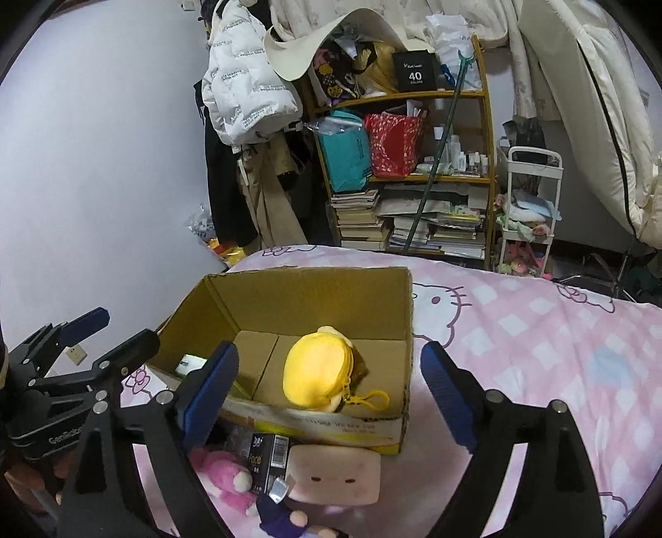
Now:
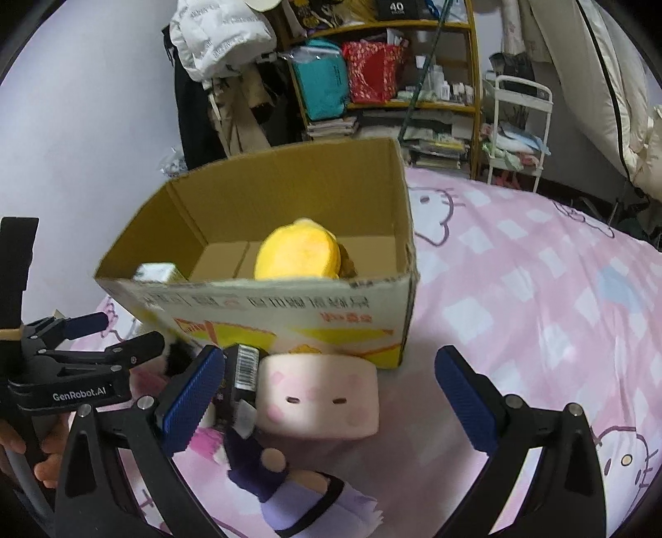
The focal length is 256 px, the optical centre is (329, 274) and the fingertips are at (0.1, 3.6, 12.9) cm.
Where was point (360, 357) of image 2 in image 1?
[368, 449]
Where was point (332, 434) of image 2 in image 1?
[343, 502]
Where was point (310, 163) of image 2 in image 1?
[334, 283]
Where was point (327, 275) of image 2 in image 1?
[342, 387]
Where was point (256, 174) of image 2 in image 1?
[287, 284]
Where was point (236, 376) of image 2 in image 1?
[271, 458]
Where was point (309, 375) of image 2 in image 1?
[328, 462]
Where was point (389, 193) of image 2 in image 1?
[401, 309]
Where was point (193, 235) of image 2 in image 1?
[227, 322]
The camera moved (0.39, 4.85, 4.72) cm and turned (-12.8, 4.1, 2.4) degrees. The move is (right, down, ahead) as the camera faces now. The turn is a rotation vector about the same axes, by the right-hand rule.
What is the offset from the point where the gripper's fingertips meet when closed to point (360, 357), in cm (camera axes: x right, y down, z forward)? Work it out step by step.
Match in image 1: (368, 449)
Lens distortion: too large to triangulate
Depth ~ 15.3 cm
Right of the camera ~ 1.9 cm
Down from the camera ~ 5.2 cm
From the fingertips = (right, down, depth) - fingertips = (1.9, 5.2, 15.3) - (0.1, 3.6, 12.9) = (1.8, 1.6, 2.4) cm
Between the fingers? no
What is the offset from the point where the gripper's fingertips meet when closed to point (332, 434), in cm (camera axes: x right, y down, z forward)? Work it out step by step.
Match in image 1: (343, 502)
Lens distortion: too large to triangulate
Depth ~ 12.0 cm
Right of the camera ~ 0.1 cm
Down from the camera ~ 8.7 cm
From the fingertips = (right, down, depth) - fingertips = (0.1, 8.7, 12.0) - (0.1, 3.6, 12.9) = (0.0, 5.1, -0.9) cm
Between the fingers? no
